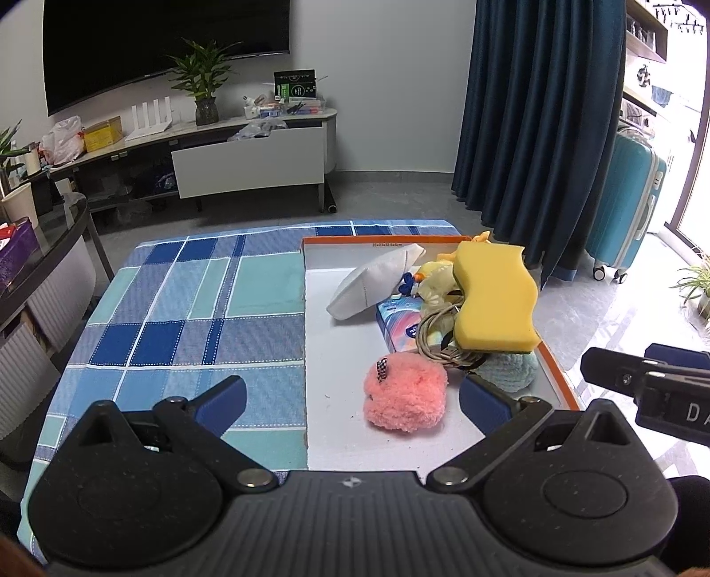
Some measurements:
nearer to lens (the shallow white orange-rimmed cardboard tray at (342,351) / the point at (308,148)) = The shallow white orange-rimmed cardboard tray at (342,351)
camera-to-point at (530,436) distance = 7.3 cm
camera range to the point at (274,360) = 32.8 cm
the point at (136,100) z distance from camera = 117.8 cm
